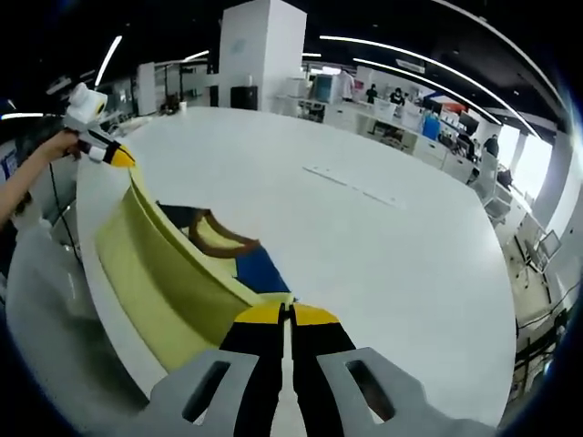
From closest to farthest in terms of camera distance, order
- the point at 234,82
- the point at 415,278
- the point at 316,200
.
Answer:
the point at 415,278 < the point at 316,200 < the point at 234,82

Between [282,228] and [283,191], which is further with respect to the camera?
[283,191]

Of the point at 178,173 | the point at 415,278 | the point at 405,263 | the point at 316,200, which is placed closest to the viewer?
the point at 415,278

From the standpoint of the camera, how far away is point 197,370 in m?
0.05

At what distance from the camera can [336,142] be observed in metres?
0.75

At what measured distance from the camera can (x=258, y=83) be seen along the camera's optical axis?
90.28 inches

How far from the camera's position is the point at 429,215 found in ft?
1.37

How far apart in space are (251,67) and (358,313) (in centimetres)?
314.4

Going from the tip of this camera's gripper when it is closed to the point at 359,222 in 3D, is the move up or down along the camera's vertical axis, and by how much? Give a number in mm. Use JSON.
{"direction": "up", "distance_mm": 50}

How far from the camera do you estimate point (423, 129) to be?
5.612ft

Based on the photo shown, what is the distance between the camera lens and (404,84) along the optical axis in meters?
4.01

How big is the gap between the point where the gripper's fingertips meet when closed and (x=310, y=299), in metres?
0.12

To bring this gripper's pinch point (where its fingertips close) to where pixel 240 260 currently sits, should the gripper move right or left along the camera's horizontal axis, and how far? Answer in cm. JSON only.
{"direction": "left", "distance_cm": 8.2}

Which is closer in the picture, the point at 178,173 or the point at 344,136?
the point at 178,173

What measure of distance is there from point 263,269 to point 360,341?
6.57 inches

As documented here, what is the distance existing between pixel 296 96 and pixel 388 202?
7.938 feet

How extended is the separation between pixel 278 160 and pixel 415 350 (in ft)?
1.83

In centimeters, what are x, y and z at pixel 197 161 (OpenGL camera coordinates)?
(-27.5, 17.7, -52.3)

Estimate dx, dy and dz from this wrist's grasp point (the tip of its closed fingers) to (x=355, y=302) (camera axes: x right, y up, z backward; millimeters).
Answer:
(82, -59, -110)

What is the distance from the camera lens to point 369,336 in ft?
0.65

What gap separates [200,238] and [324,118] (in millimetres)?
2344

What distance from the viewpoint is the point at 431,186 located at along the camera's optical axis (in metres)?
0.56

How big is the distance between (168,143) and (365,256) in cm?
81.9

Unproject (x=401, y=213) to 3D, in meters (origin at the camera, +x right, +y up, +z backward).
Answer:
(0.273, 0.015, -0.409)

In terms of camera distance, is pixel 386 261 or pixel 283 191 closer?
pixel 386 261

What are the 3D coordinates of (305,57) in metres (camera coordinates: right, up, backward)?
(0.599, 5.499, -4.822)

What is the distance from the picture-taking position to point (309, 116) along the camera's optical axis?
3.33m
